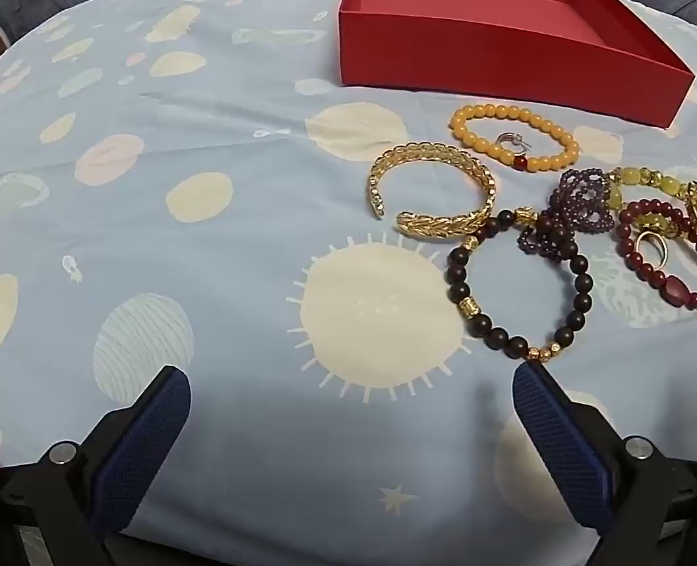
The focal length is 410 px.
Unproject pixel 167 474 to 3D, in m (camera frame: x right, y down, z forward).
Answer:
(-0.061, 0.067, 0.119)

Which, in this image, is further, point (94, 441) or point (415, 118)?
point (415, 118)

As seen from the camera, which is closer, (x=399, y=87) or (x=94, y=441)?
(x=94, y=441)

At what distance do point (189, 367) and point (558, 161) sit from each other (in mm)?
198

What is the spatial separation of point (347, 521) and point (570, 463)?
0.070 metres

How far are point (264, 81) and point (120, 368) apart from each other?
0.192 m

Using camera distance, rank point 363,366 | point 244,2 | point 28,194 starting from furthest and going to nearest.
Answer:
point 244,2 > point 28,194 > point 363,366

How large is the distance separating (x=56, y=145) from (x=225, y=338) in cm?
20.7

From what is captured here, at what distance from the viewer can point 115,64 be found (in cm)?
27.1

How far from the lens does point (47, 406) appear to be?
0.424 feet

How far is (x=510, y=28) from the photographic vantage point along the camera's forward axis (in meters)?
0.178

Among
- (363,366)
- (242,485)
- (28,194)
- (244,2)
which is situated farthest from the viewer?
(244,2)

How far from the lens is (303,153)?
196mm

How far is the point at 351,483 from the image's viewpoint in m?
0.118

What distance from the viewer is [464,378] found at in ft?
0.445

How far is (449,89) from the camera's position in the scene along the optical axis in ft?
0.723

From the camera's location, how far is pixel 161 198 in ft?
0.606

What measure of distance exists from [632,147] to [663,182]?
34 mm

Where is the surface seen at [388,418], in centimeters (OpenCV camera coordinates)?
(1.3, 4.5, 12.9)

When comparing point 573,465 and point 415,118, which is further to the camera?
point 415,118

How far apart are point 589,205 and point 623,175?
0.045 meters

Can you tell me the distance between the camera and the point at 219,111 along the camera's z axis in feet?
0.718

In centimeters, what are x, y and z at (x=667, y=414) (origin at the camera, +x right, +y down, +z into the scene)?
(12.7, 5.6, 11.9)
